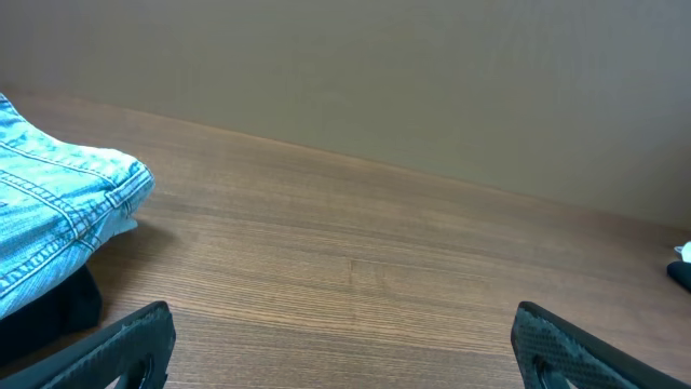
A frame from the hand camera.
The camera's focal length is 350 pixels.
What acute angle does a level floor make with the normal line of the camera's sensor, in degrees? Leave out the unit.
29

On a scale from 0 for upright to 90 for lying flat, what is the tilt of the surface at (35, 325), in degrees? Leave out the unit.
14

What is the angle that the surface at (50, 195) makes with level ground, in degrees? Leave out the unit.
8

